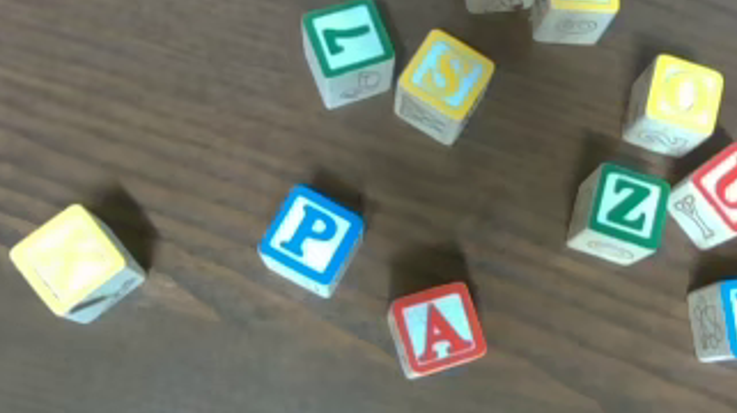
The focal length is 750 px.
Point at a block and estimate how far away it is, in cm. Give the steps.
Location: (444, 81)
Edges: (417, 128), (465, 47)
Apparent span = √((465 − 417)² + (128 − 47)²) = 94 px
True span ≈ 3.8 cm
Distance from the camera = focal length × true span ÷ apparent span = 750 × 3.8 ÷ 94 = 30.3 cm
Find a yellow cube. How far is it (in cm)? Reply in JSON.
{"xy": [577, 3], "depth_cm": 31.1}
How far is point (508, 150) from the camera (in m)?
0.327
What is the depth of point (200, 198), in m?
0.307
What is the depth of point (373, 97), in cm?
32.4
